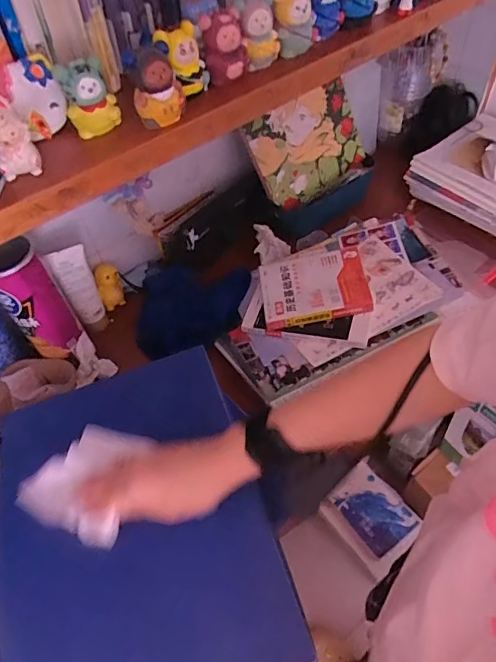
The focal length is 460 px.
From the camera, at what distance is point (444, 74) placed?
83.2cm

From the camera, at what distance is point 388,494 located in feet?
4.098

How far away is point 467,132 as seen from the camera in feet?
2.749

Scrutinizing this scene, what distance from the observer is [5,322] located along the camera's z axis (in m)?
0.597

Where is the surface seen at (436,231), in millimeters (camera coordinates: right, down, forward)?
(320, -169, 784)

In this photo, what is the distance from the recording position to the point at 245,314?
649 millimetres

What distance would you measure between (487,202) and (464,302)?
0.749 ft

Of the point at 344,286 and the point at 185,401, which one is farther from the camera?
the point at 344,286

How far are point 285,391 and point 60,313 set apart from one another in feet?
0.996

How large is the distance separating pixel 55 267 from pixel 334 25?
42.9 centimetres

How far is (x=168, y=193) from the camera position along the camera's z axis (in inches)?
27.53

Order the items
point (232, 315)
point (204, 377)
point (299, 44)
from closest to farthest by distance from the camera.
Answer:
point (299, 44) < point (204, 377) < point (232, 315)

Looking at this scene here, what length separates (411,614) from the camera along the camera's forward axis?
0.339 metres

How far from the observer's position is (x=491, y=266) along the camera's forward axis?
725 millimetres

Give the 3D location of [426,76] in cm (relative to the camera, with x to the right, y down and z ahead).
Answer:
(31.7, -45.2, 82.1)

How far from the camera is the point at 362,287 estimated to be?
0.622 meters

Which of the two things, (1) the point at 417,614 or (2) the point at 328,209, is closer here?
(1) the point at 417,614

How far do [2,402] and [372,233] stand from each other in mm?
576

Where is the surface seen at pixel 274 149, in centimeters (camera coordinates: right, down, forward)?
(4.2, -28.8, 73.4)

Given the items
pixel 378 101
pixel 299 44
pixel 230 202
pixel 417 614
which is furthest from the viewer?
pixel 378 101

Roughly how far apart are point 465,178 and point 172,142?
587mm

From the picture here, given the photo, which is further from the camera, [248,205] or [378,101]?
[378,101]

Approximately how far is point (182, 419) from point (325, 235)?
1.393ft
